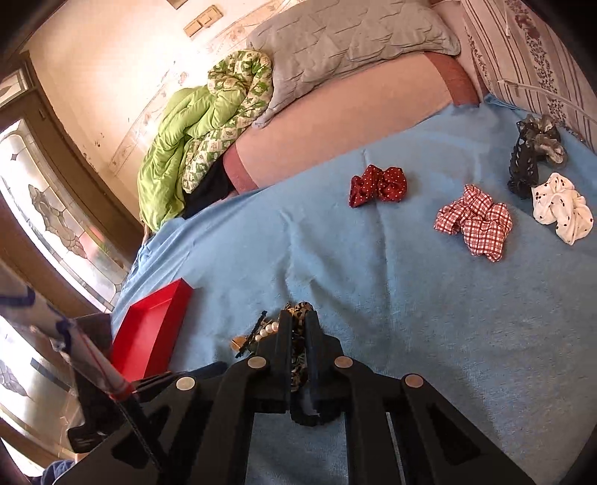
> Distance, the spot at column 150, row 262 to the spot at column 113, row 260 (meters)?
0.642
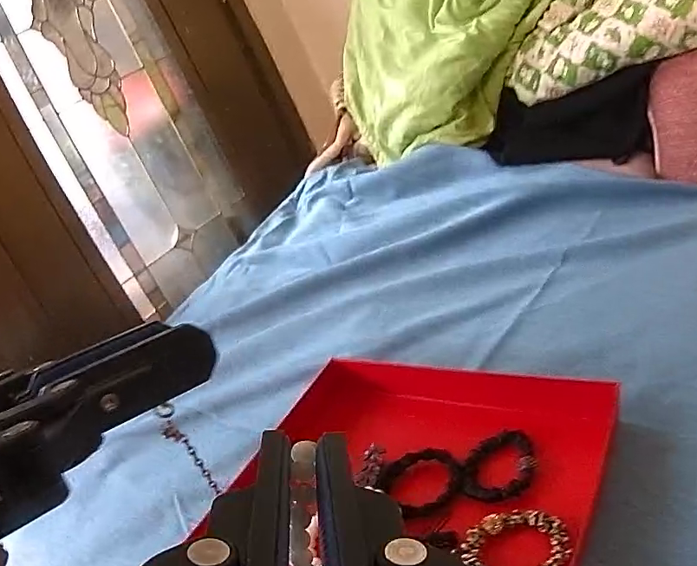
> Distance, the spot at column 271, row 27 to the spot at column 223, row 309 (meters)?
0.862
